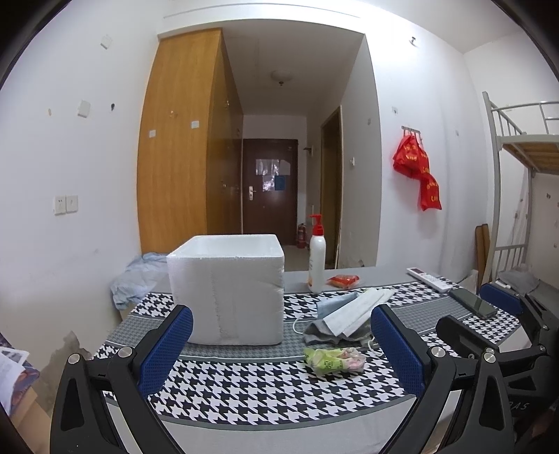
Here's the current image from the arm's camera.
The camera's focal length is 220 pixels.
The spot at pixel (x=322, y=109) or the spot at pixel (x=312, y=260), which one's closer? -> The spot at pixel (x=312, y=260).
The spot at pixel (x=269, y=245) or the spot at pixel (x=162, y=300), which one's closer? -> The spot at pixel (x=269, y=245).
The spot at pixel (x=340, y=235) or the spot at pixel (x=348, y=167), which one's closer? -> The spot at pixel (x=348, y=167).
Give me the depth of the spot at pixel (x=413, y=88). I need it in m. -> Around 1.24 metres.
